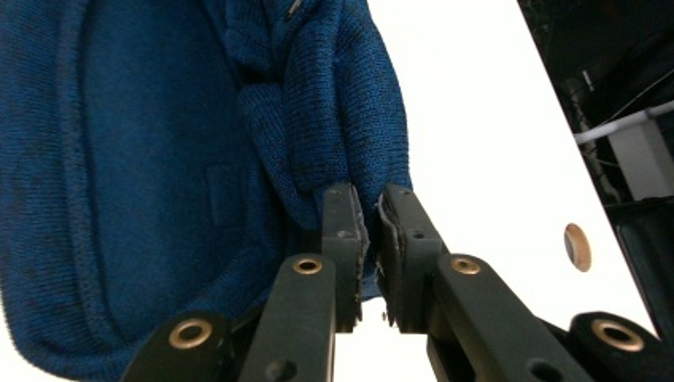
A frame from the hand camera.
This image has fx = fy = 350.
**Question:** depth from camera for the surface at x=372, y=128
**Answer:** Close to 120 mm.

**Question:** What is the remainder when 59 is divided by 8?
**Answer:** The remainder is 3

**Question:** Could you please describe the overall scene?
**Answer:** A black robotic gripper with brass-coloured fittings is holding a fold of dark blue knitted fabric. The fabric lies over a bright white surface that has a round hole in it. Dark, indistinct equipment is visible beyond the edge of the surface.

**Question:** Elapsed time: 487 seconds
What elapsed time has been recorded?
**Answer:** The recorded elapsed time is 487 seconds.

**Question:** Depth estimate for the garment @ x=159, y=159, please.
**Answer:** Around 173 mm.

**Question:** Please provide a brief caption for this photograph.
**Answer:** Robot gripper grasping blue knitted fabric

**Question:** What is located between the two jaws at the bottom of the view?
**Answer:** A fold of blue fabric

